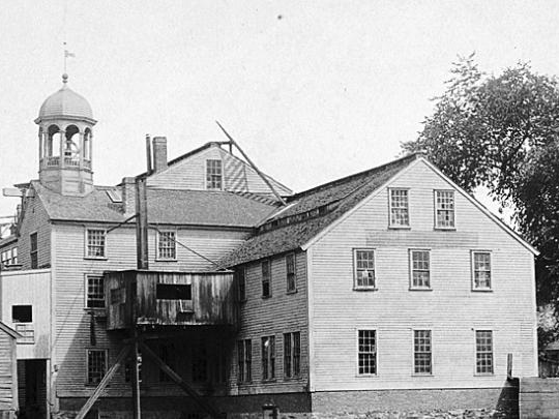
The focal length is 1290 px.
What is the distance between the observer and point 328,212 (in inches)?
1989

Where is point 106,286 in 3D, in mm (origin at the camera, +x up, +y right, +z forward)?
(-3234, -7320, 54596)

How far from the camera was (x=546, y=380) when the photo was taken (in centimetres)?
4982

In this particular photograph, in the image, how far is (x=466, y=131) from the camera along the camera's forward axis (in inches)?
2563

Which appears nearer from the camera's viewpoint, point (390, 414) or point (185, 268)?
point (390, 414)

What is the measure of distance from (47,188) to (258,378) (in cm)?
1373

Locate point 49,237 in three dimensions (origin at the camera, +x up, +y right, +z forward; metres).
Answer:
(-1.18, -9.76, 54.81)

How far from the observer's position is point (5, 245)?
61.1 metres

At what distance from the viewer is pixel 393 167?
51.0m

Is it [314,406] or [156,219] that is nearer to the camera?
[314,406]

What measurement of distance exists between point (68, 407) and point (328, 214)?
14.0m

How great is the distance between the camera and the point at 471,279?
165 ft

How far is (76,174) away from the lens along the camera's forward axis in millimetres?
58807

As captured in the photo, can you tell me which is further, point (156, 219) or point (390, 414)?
point (156, 219)

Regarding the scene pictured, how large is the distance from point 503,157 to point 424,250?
16706mm

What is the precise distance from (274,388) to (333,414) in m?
3.67

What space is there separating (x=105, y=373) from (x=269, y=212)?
1082 cm

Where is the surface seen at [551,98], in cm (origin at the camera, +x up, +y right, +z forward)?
(536, 1314, 6262)

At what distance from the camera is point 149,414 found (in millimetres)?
56259

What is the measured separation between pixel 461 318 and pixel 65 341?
16666 mm

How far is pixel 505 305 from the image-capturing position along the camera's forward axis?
50.9 meters
